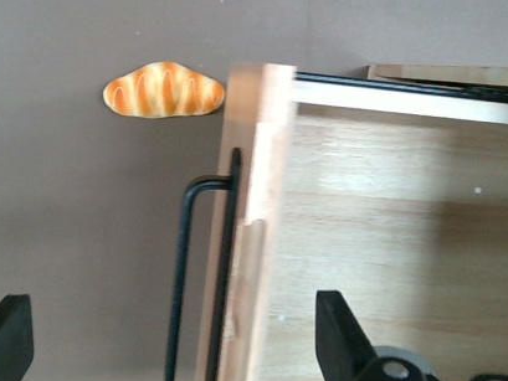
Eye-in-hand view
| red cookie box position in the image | Not in this picture. |
| pixel of the croissant | (x=163, y=88) |
